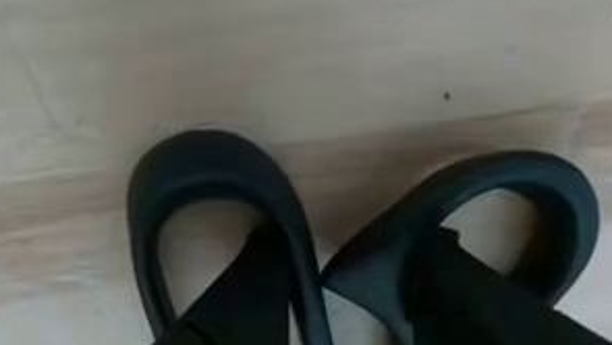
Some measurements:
**Question:** Say the depth of the spot at (557, 337). Use centimeters.
**Answer:** Approximately 7.2 cm.

**Question:** please estimate depth for the spot at (102, 329)
Use centimeters.
**Answer:** Approximately 10.9 cm.

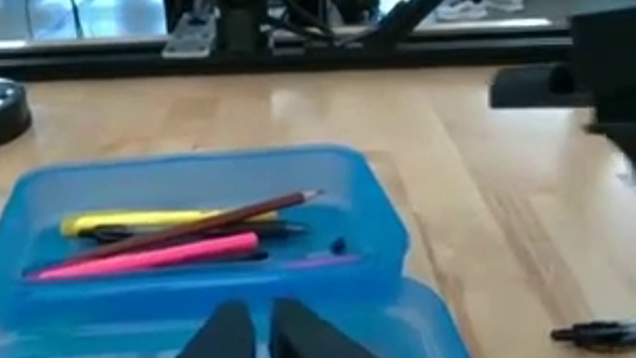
**Question:** Say the depth of the spot at (51, 75). Use centimeters.
**Answer:** Approximately 72.1 cm.

**Question:** please estimate depth for the spot at (113, 187)
Use centimeters.
**Answer:** Approximately 42.9 cm.

